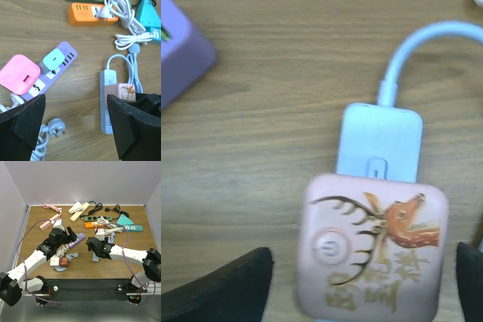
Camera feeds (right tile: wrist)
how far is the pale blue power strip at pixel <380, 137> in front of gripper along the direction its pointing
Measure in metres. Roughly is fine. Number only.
0.07
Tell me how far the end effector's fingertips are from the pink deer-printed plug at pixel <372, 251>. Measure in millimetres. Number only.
16
